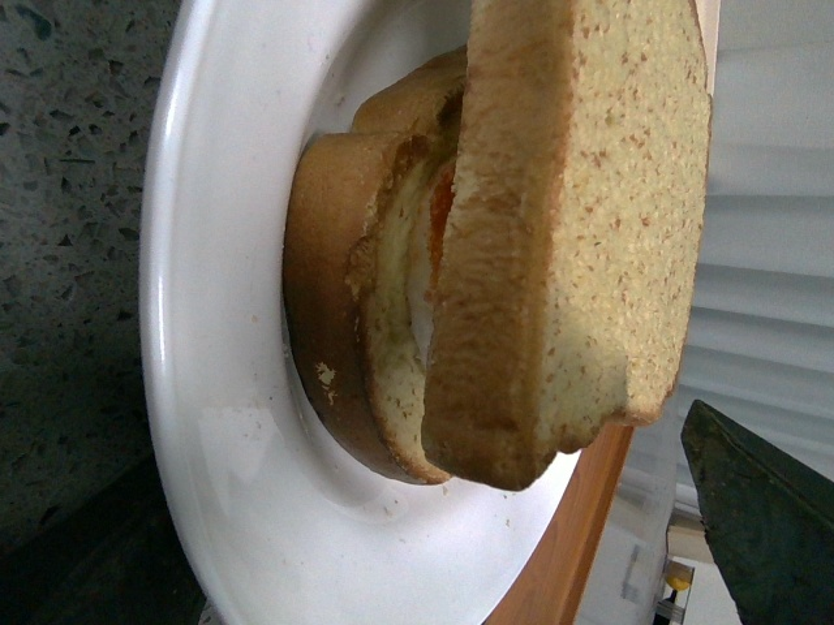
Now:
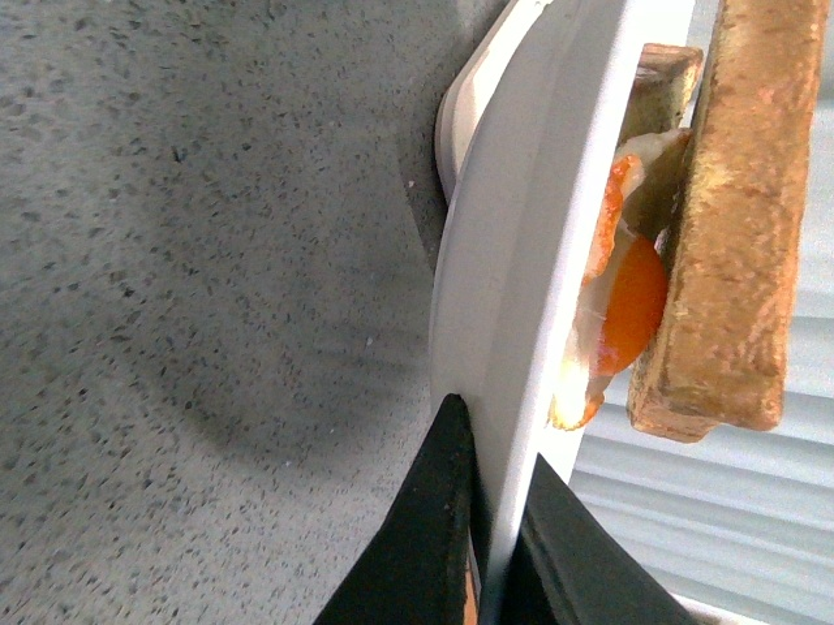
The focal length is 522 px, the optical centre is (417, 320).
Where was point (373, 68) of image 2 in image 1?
out of view
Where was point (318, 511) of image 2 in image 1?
hidden
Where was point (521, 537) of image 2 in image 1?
on the gripper
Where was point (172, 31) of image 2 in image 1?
out of view
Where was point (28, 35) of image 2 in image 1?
out of view
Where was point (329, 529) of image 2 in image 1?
hidden
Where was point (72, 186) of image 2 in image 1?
out of view
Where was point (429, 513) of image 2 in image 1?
on the gripper
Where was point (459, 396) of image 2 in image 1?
on the gripper
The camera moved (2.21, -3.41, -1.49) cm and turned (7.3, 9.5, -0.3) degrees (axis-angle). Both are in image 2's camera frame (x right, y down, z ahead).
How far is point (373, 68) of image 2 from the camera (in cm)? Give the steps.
Same point in image 1: out of view, so can't triangulate
Depth by eye ≈ 20.0 cm
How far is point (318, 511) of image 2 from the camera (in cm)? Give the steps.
Same point in image 1: hidden, so can't triangulate
Depth by eye ≈ 20.4 cm
